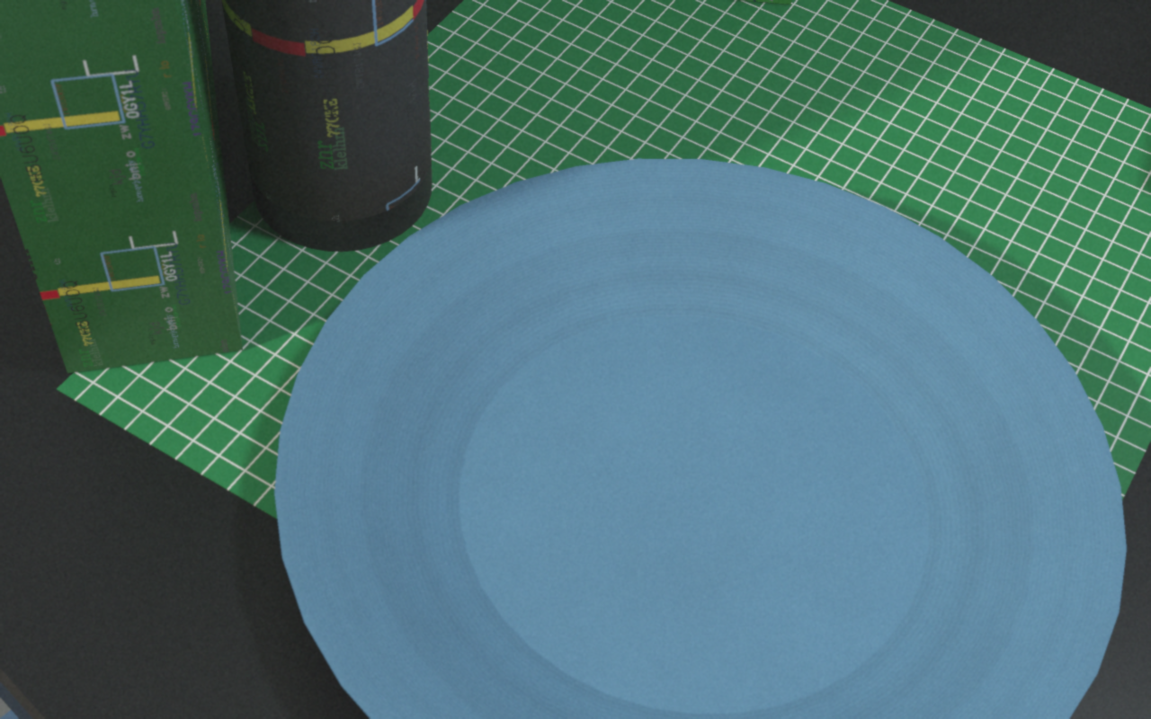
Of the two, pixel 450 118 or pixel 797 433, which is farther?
pixel 450 118

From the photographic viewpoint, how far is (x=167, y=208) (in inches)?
17.36

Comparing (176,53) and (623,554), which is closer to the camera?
(176,53)

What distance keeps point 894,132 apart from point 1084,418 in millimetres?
149

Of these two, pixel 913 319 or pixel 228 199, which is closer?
pixel 913 319

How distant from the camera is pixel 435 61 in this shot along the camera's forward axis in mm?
583

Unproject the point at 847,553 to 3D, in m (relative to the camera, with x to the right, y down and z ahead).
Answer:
(0.079, 0.056, 0.457)

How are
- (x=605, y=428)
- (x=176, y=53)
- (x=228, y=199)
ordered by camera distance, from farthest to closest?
(x=228, y=199) → (x=605, y=428) → (x=176, y=53)

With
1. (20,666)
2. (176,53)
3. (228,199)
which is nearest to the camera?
(176,53)

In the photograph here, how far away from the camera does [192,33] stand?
1.493 ft

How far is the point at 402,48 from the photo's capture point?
1.543ft

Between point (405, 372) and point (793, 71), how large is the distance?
0.675 ft

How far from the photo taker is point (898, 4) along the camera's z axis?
616 millimetres

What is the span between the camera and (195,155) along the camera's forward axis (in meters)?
0.43

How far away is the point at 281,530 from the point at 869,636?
0.17 meters

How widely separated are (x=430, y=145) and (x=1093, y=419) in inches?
8.96

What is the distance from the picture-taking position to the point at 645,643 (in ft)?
1.43

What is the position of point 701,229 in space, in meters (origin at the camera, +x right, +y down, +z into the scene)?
(0.041, -0.043, 0.517)

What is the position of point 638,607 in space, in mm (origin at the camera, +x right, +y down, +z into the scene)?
(18, 69, 443)

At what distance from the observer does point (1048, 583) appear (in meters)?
0.44

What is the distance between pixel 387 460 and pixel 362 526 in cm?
2.5

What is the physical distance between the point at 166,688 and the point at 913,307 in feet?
0.83

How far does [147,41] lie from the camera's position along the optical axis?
0.39m
